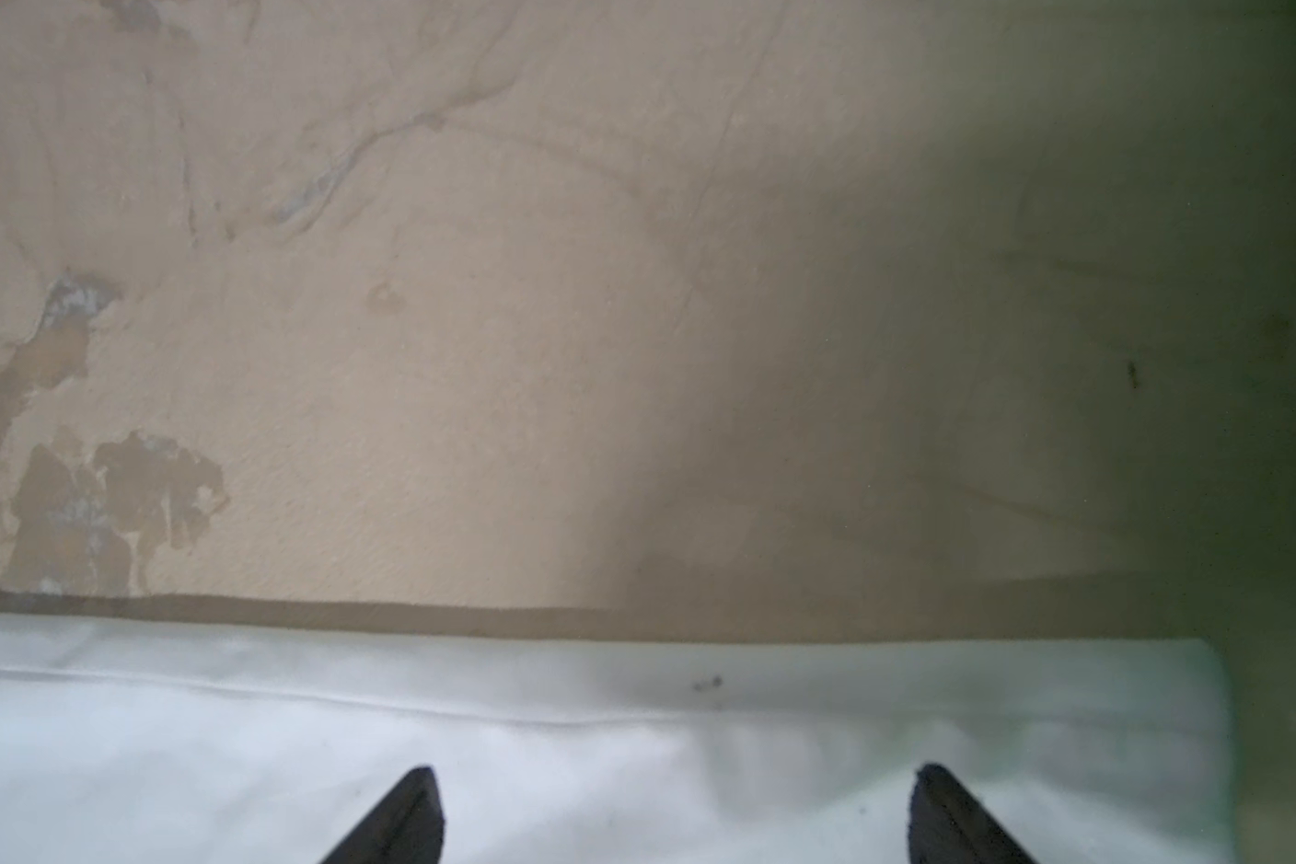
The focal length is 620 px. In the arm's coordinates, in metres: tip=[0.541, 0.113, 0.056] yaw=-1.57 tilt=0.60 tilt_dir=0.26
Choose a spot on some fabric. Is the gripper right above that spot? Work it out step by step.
Fabric: pixel (80, 789)
Spot straight below the gripper: (695, 752)
Gap right in the picture ~ -0.149 m
Gap up in the picture ~ -0.016 m
Picture right, in the arm's axes = (cos(yaw), sin(yaw)) = (cos(-1.57), sin(-1.57)) = (0.001, -1.000)
Picture up, in the arm's axes = (-sin(yaw), cos(yaw)) = (1.000, 0.001)
Move = gap right * picture right + gap up * picture up = -0.149 * (0.001, -1.000) + (-0.016) * (1.000, 0.001) = (-0.016, 0.149) m
New position = tip + move = (0.541, 0.113) + (-0.016, 0.149) = (0.525, 0.262) m
Distance to move = sqrt((-0.016)**2 + 0.149**2) = 0.150 m
Lined up (within 0.02 m)? 0.150 >= 0.02, so no
